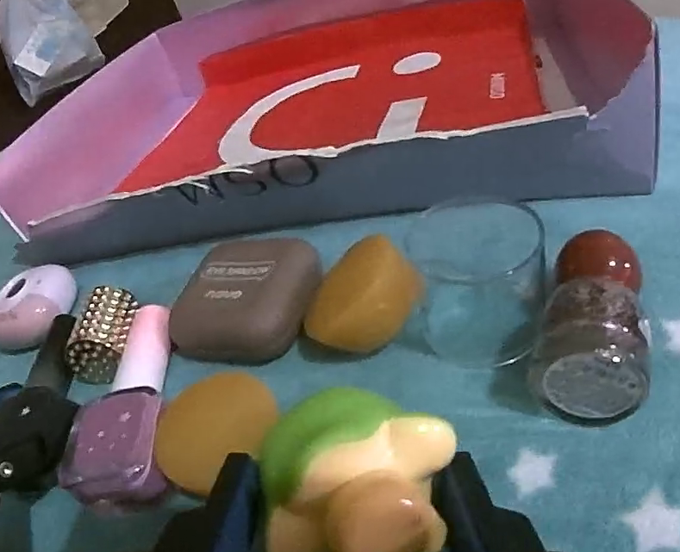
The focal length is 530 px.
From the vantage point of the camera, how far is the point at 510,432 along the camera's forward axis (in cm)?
12.6

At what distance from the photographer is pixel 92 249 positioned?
0.249 meters

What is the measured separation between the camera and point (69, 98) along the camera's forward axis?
0.993 feet

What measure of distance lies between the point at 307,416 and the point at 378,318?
4.4 centimetres

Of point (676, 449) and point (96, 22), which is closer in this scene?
point (676, 449)

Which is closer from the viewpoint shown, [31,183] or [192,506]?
[192,506]

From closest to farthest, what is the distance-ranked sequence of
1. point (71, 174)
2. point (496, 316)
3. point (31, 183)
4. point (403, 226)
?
point (496, 316) → point (403, 226) → point (31, 183) → point (71, 174)

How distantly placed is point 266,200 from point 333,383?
0.279 ft

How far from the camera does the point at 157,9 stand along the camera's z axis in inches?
47.93

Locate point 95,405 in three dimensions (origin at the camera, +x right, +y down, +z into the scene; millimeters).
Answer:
(-78, 39, 151)

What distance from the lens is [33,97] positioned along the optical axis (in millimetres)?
843

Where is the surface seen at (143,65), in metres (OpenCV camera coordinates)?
(-0.153, -0.169, 0.372)

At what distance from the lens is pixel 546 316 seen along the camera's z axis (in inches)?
4.90

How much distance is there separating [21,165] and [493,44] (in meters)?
0.301

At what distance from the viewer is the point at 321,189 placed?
7.82 inches

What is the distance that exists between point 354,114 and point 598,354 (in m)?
0.224

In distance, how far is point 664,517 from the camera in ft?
0.313

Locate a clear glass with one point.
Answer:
[477,278]

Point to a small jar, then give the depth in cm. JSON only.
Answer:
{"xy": [594, 353], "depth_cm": 10.7}
